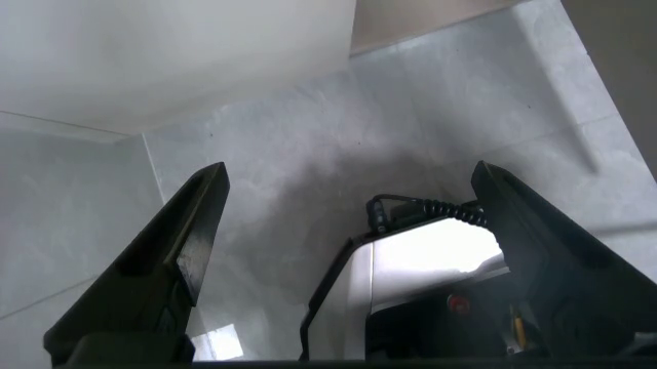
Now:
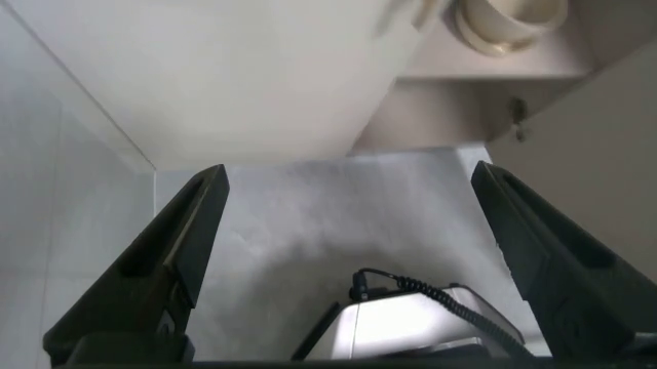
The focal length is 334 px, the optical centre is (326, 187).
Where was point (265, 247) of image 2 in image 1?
[279, 187]
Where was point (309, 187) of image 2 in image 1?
[316, 106]
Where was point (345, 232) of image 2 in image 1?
[369, 152]
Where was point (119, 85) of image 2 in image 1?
out of view
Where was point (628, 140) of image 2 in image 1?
out of view
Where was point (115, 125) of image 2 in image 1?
[13, 113]
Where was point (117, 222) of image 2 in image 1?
[93, 210]
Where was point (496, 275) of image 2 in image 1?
[573, 170]
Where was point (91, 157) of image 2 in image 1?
[11, 156]
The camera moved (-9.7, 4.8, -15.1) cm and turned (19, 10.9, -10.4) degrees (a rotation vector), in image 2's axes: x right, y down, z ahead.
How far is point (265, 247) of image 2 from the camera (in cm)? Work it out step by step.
Match in image 1: (279, 187)
Lens distortion: small
With the camera's turn undone = (279, 187) rotated by (-19, -10.9, 10.4) degrees = (197, 289)
Shift in x = 197 - 265 = -68 px
Pixels from centre = 197 - 326 = -129 px
Depth = (focal length × move right - pixels from centre × move ahead) / shift = (334 × (-9.7) - (-129) × (-15.1)) / (-68) = (-3239.8 - 1947.9) / (-68) = -5187.7 / (-68) = 76.3 cm
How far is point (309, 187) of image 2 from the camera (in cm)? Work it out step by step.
Match in image 1: (316, 106)
Lens distortion: small
With the camera's turn undone = (316, 106) rotated by (-19, -10.9, 10.4) degrees = (257, 211)
Shift in x = 257 - 309 = -52 px
Pixels from centre = 257 - 326 = -69 px
Depth = (focal length × move right - pixels from centre × move ahead) / shift = (334 × (-9.7) - (-69) × (-15.1)) / (-52) = (-3239.8 - 1041.9) / (-52) = -4281.7 / (-52) = 82.3 cm
